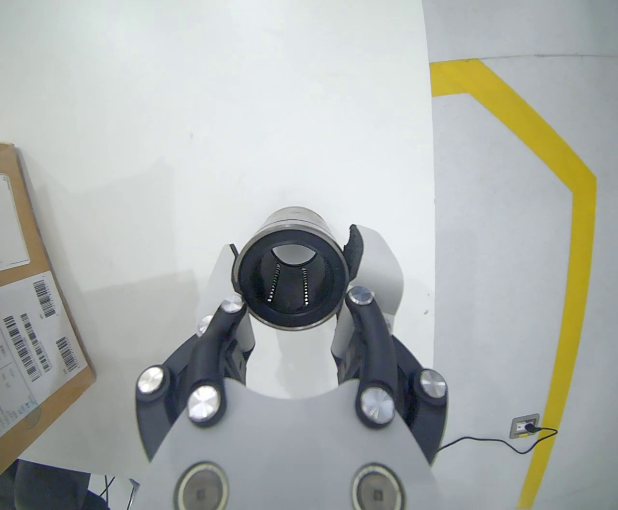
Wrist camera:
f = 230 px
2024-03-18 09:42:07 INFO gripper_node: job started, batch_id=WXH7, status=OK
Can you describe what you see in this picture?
My gripper is holding a hollow, dark-lined metal cylinder over a white table, with a labelled cardboard box on the left and a grey floor with a yellow line on the right.

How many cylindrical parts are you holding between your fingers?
Just one.

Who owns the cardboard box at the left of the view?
Can't tell from the photo.

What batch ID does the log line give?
The batch ID in the log line is WXH7.

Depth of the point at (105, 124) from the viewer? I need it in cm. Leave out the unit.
16.6

